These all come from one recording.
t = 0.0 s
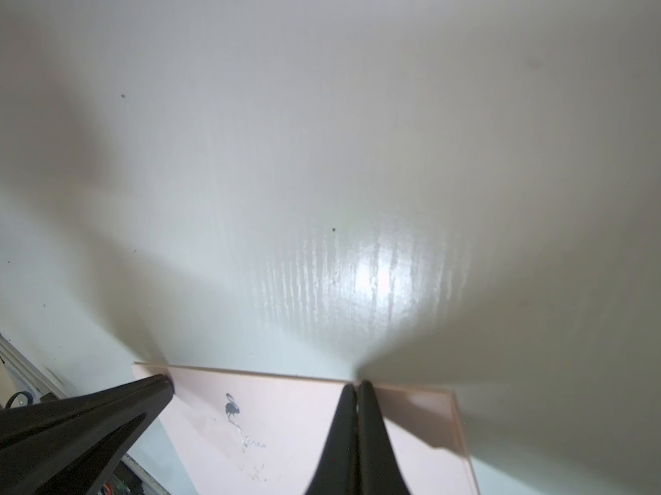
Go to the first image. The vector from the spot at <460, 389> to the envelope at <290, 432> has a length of 88 mm.
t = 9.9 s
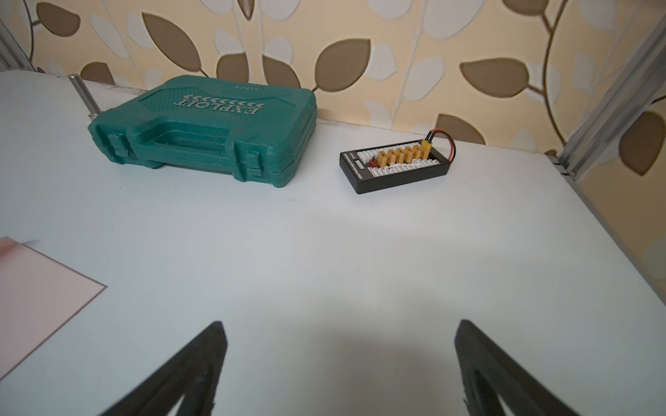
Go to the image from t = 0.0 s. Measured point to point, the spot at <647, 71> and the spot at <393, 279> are 58 mm apart.
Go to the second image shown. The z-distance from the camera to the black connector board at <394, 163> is 314 mm.
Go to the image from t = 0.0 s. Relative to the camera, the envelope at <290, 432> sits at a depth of 132 mm.
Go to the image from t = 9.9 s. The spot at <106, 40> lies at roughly 451 mm from the camera.
